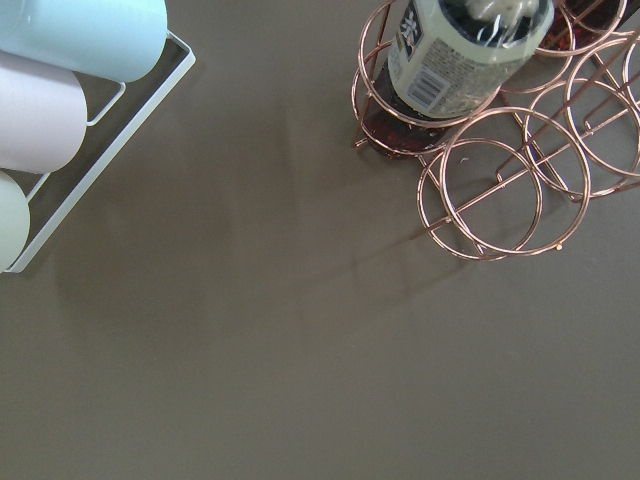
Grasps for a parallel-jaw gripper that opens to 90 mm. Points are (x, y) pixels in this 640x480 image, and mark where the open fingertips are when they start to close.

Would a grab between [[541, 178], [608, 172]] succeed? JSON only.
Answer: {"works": true}

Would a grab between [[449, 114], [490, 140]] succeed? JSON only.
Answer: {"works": true}

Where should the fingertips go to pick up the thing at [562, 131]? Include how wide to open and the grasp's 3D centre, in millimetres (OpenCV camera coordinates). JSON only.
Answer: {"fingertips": [[484, 100], [504, 130]], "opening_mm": 26, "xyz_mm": [125, -91, 334]}

